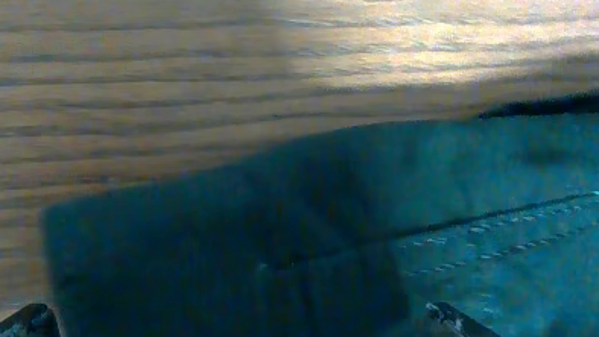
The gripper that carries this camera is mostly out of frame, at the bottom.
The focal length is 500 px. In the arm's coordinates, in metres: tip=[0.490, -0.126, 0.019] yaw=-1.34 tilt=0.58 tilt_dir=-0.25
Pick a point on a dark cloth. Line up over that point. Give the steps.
Dark cloth: pixel (247, 275)
Going straight down, the gripper lands at: (212, 307)
Error right in the image ≈ 0.009 m
Error up in the image ≈ 0.007 m
Image right, in the arm's axes = (cos(yaw), sin(yaw)) = (cos(-1.34), sin(-1.34)) = (0.229, -0.973)
Image up, in the arm's axes = (-sin(yaw), cos(yaw)) = (0.973, 0.229)
Move = error right · image right + error up · image up = 0.009 · (0.229, -0.973) + 0.007 · (0.973, 0.229) = (0.009, -0.007) m
Goal = tip + move = (0.490, -0.126) + (0.009, -0.007) = (0.499, -0.133) m
Distance to move = √(0.009² + (-0.007)²) = 0.011 m
Lined up before moving (within 0.02 m)? 0.011 < 0.02, so yes
